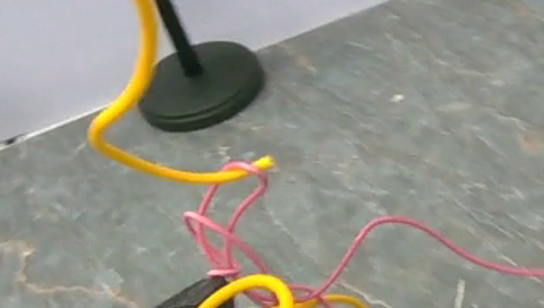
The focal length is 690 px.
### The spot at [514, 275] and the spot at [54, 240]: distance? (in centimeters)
34.8 cm

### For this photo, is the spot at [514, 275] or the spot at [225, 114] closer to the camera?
the spot at [514, 275]

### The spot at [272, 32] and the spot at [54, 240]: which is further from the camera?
the spot at [272, 32]

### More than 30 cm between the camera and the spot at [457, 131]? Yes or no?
yes

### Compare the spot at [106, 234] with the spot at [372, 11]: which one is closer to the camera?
the spot at [106, 234]

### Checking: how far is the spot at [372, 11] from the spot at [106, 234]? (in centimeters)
32.7 cm

